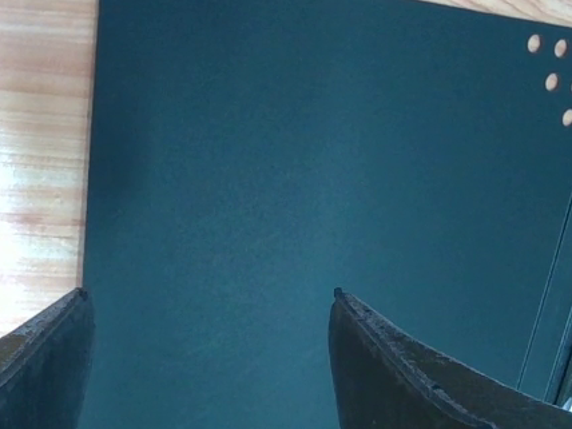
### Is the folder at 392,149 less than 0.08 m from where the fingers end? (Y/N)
N

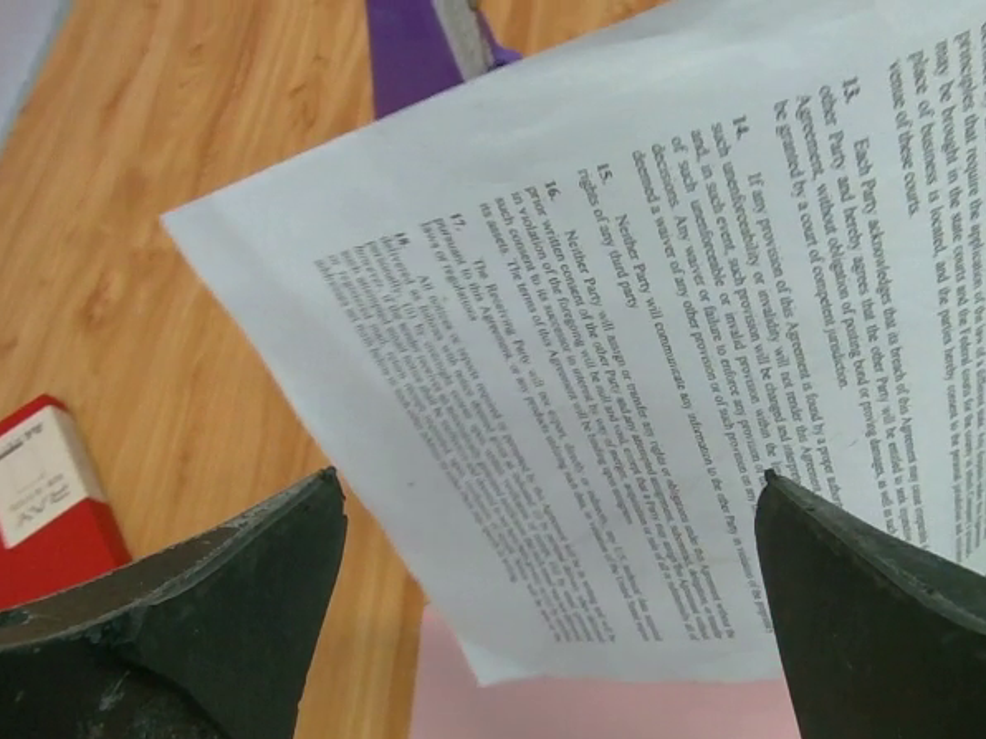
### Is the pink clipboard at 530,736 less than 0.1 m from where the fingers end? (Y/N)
N

